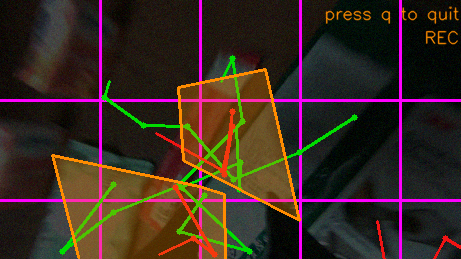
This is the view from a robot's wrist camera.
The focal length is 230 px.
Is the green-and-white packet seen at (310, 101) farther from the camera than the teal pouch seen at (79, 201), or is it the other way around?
teal pouch
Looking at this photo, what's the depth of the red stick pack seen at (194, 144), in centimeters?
17.5
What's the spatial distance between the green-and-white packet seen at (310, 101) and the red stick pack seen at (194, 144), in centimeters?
8.7
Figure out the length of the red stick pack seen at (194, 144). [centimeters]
16.0
